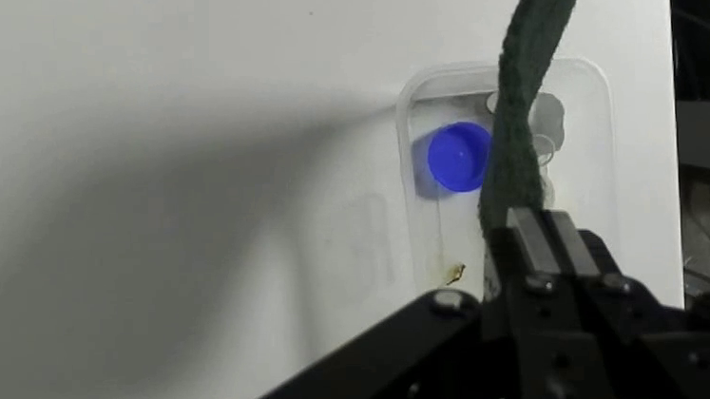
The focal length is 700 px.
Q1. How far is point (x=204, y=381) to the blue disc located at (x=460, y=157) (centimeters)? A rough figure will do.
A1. Looks like 18 centimeters.

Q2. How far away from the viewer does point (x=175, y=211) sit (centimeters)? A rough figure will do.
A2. Roughly 37 centimeters from the viewpoint.

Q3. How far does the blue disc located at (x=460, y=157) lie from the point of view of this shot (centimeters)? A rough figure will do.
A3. About 37 centimeters.

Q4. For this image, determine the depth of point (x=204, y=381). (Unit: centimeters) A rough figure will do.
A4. The camera is 39 centimeters from point (x=204, y=381).

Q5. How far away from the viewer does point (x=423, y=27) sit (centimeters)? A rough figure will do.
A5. Point (x=423, y=27) sits about 37 centimeters away.

